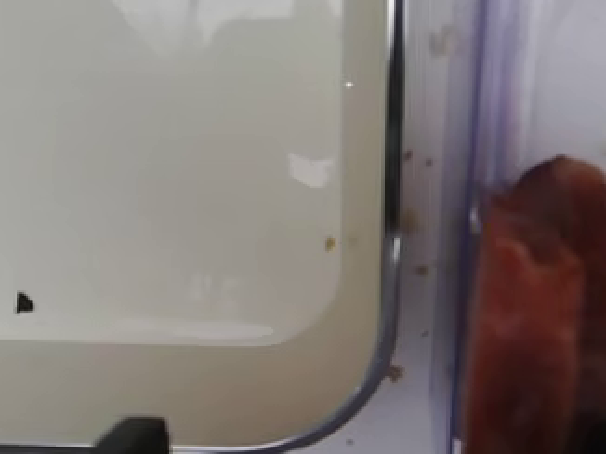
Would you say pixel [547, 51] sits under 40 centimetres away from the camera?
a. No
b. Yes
b.

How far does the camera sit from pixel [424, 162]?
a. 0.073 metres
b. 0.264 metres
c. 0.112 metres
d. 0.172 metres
d.

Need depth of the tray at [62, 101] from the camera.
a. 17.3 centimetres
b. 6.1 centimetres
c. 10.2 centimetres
a.

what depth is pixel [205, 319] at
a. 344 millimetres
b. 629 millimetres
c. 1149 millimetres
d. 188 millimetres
d.

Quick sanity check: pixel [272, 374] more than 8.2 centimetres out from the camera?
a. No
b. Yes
b.

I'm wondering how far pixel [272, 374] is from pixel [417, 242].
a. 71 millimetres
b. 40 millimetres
b.

